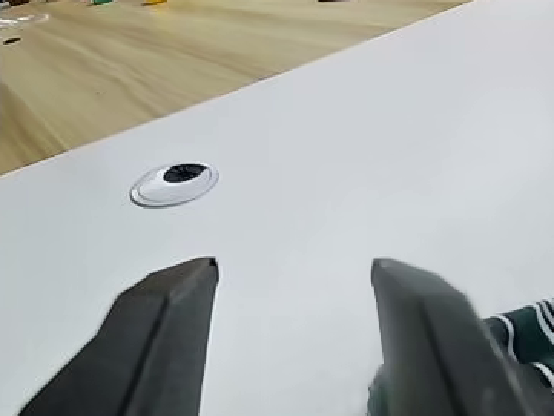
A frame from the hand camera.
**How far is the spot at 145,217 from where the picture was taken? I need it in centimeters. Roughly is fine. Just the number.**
27

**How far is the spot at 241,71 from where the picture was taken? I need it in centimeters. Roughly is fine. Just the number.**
50

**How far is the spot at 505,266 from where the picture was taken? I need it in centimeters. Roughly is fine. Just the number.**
20

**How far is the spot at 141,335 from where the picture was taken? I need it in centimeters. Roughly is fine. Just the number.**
7

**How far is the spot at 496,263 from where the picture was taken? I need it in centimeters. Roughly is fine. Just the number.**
20

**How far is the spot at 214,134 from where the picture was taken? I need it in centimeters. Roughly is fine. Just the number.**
35

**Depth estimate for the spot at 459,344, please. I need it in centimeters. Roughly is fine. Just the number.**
6

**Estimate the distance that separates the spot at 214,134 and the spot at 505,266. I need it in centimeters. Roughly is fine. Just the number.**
23

